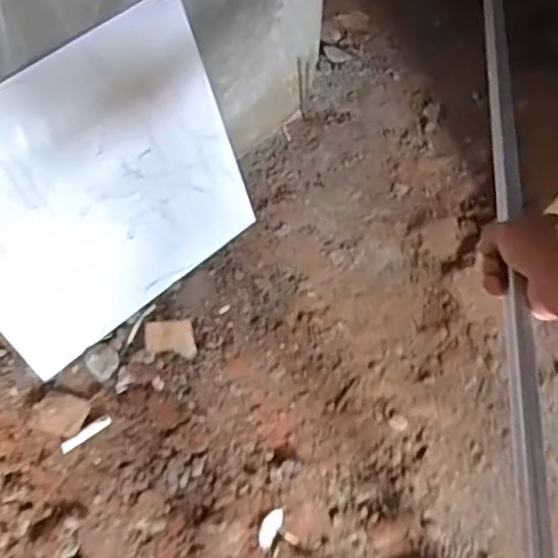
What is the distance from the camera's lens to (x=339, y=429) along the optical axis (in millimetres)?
1365

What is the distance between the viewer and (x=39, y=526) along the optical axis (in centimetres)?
125.3

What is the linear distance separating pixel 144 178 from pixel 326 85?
66.6 centimetres

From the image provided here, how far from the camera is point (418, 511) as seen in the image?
128.9 centimetres

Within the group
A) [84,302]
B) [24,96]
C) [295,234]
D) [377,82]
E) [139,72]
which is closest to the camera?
[24,96]

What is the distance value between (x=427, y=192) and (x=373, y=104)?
28.0 cm

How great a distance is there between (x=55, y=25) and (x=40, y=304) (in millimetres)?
532

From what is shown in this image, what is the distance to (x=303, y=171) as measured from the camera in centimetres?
161.6

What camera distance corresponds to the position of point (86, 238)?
125.8 centimetres

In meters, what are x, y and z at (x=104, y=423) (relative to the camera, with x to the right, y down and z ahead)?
(-0.354, 0.294, 1.337)

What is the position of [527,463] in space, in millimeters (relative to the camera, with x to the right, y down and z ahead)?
(186, 138, 502)

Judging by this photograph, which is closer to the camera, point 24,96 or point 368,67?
point 24,96

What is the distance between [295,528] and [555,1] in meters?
1.641

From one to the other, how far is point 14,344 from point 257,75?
2.533ft

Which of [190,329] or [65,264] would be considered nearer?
[65,264]

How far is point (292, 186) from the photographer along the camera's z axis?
1605mm

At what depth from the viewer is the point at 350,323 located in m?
1.456

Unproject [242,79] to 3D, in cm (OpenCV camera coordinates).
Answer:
(-8.0, -43.7, 143.4)

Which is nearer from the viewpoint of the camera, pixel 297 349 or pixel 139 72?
pixel 139 72

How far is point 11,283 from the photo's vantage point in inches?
47.72

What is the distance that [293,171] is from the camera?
161.9 centimetres

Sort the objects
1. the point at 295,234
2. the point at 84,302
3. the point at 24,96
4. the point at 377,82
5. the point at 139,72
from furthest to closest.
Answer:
the point at 377,82 → the point at 295,234 → the point at 84,302 → the point at 139,72 → the point at 24,96

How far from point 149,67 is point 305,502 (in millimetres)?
864
